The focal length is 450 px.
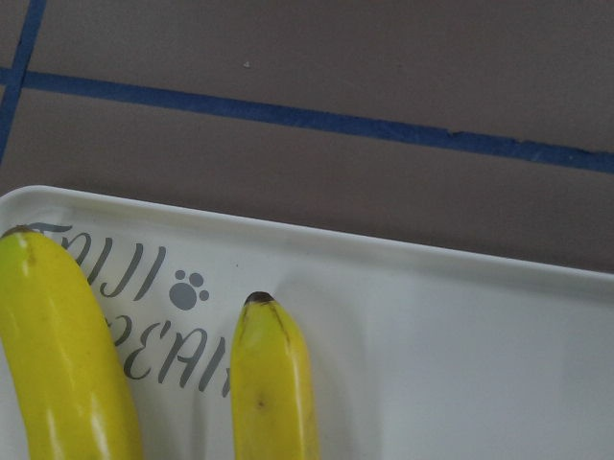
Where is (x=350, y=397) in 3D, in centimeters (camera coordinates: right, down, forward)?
(2.0, 7.6, 20.5)

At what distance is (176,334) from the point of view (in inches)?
8.51

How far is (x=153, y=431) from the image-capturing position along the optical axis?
0.692ft

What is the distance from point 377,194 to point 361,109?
0.144 ft

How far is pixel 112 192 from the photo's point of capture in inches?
9.08

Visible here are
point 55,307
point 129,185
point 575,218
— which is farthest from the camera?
point 129,185

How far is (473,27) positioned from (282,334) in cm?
17.9

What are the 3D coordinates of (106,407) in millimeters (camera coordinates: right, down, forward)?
(-82, 72, 182)

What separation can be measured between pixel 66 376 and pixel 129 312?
4.6cm

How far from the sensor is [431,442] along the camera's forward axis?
19.9 centimetres

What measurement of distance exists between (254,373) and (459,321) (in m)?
0.10

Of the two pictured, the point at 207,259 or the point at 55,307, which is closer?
the point at 55,307

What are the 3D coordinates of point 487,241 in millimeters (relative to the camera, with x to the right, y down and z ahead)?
(85, 4, 210)

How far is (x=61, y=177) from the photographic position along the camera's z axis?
9.23 inches

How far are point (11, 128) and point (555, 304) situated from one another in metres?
0.29

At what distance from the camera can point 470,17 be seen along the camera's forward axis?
225mm

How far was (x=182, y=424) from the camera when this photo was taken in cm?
21.0

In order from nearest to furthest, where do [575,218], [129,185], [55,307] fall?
[55,307] < [575,218] < [129,185]

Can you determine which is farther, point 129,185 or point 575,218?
point 129,185

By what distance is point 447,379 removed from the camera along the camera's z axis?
0.663 ft

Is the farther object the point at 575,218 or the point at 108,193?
the point at 108,193

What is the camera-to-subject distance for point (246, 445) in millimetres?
173

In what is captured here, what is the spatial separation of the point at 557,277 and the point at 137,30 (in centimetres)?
24.6
